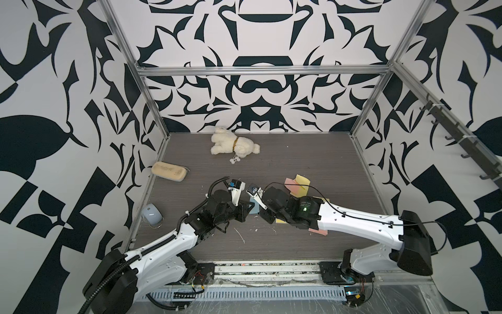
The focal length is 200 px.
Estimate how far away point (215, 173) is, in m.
1.076
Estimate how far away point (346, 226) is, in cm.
47.5
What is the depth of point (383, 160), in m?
1.002
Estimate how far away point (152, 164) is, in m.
1.020
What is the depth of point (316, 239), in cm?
84.4
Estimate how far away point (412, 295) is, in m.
0.712
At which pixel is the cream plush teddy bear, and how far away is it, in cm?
(223, 139), 105.4 cm
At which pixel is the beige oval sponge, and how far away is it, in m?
(165, 170), 0.997 m
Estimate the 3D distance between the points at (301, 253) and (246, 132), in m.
0.739
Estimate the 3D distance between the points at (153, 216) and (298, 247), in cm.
61.2
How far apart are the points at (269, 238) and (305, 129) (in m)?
0.713
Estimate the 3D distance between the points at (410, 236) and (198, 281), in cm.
68.6
